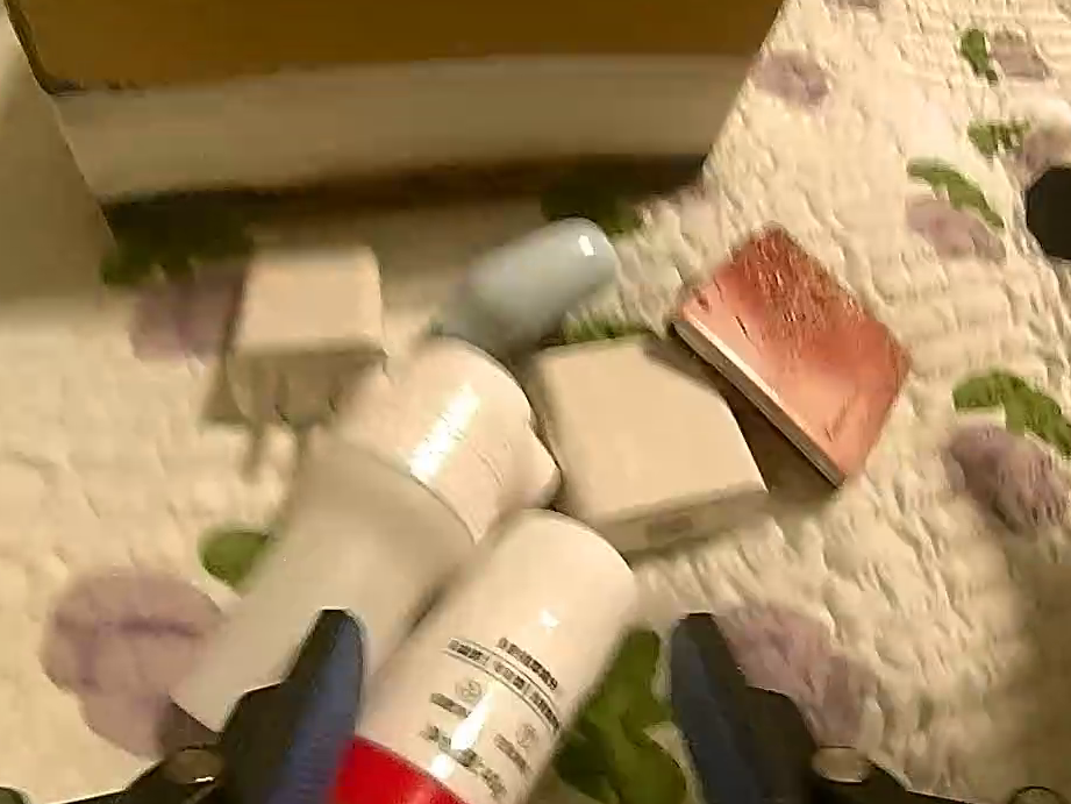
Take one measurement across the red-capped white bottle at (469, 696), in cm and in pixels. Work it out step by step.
True size ≈ 3.4 cm
Edge pixels: (396, 652), (556, 748)
Apparent size = √((556 - 396)² + (748 - 652)²) = 187 px
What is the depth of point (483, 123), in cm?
19.9
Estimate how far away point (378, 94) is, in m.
0.18
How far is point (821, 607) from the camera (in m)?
0.16
